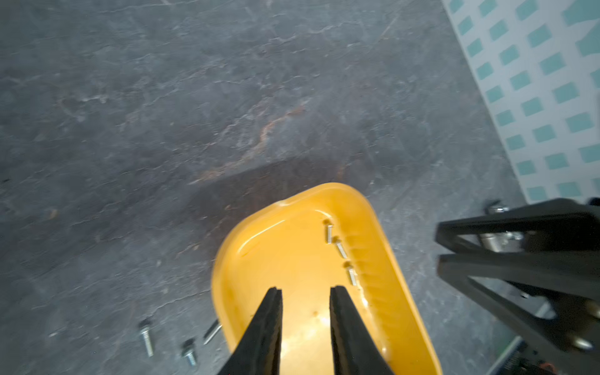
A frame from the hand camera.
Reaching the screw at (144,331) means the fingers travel 14.0 centimetres to the left, 10.7 centimetres down and 4.9 centimetres forward.
